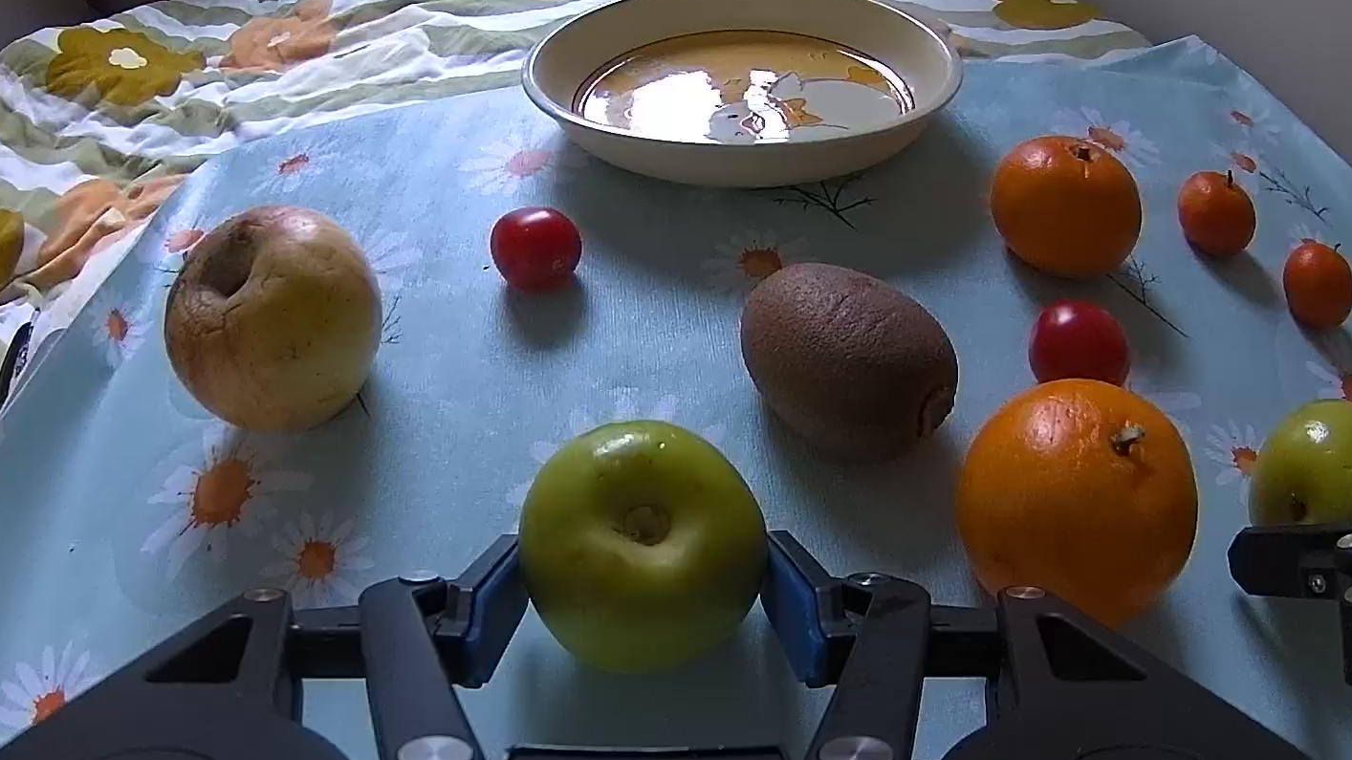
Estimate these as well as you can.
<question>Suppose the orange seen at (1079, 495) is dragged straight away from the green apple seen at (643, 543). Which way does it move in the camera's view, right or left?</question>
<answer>right</answer>
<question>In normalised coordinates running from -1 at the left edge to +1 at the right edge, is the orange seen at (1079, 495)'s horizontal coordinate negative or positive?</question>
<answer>positive</answer>
